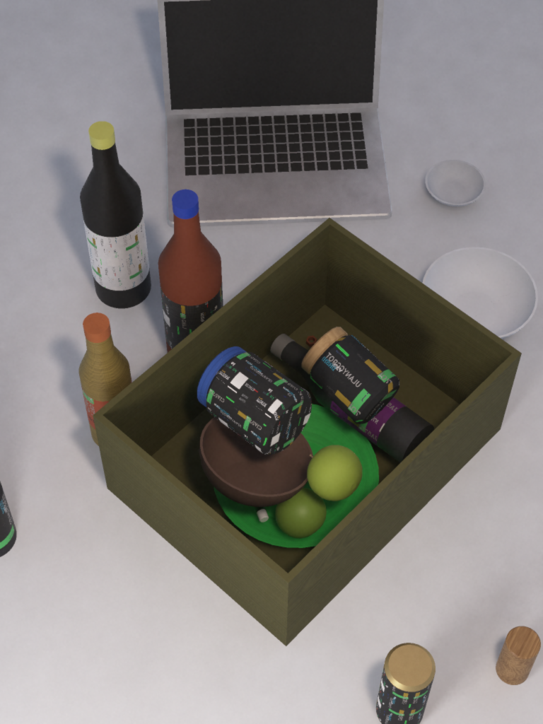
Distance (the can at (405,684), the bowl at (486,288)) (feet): 2.1
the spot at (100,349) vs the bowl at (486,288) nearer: spot at (100,349)
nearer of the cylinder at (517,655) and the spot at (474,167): cylinder at (517,655)
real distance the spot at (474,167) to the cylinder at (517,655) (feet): 2.5
